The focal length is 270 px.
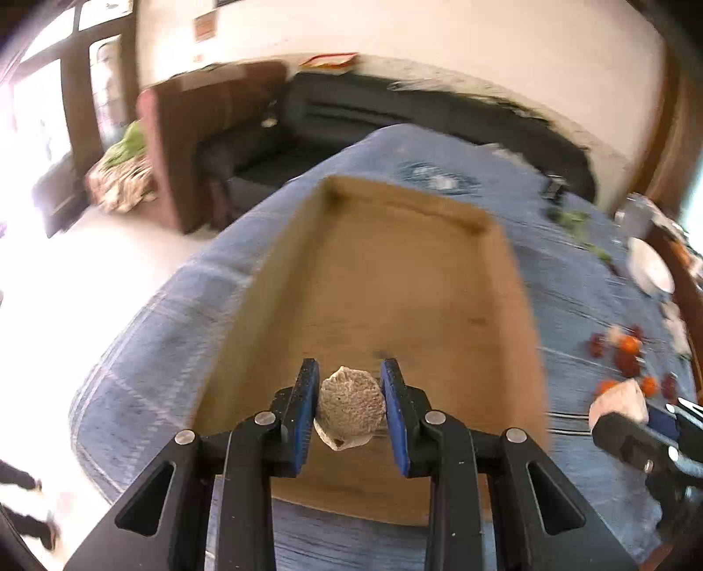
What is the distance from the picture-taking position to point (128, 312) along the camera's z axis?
3.338 feet

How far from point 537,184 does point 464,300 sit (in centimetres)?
52.0

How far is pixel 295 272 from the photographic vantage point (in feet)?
0.756

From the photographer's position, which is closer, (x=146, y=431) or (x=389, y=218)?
(x=146, y=431)

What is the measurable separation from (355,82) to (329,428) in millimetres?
1564

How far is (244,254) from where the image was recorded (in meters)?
0.232

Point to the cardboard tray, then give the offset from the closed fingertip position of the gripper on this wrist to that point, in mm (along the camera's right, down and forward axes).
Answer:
(396, 281), offset (40, -47, 105)

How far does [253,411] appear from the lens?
0.151 metres

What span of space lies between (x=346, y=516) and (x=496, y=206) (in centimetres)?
43.5

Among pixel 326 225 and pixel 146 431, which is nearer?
pixel 146 431

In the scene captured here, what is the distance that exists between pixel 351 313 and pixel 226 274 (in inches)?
4.39

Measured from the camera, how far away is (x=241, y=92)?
3.543ft

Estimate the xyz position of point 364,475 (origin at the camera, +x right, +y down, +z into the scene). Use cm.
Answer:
(0.8, 10.5, 13.3)

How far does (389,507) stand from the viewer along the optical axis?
0.393 ft

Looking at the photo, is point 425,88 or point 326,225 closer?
point 326,225

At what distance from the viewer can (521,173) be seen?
1.725 feet

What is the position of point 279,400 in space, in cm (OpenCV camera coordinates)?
(-2.4, 3.6, 8.6)

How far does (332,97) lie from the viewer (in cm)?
118.3
